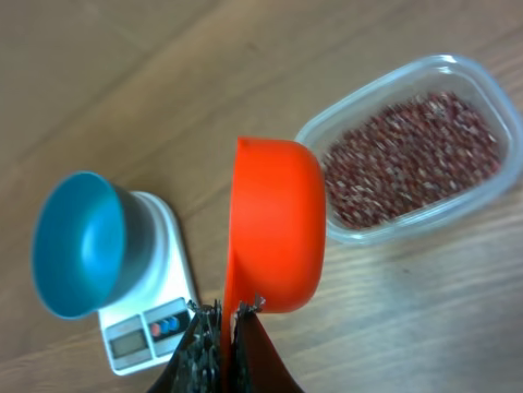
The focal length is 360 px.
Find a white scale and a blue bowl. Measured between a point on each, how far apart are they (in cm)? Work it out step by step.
White scale: pixel (144, 322), depth ≈ 43.4 cm
Blue bowl: pixel (93, 233), depth ≈ 47.6 cm
Gap across the image ≈ 13.2 cm
Depth gap = 47.6 - 43.4 = 4.2 cm
Distance = √(gap across the image² + depth gap²) = √(13.2² + 4.2²) = 13.9 cm
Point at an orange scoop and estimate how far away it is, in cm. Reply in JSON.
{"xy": [277, 200], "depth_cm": 9.6}
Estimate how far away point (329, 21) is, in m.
0.40
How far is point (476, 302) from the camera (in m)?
0.28
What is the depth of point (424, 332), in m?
0.30
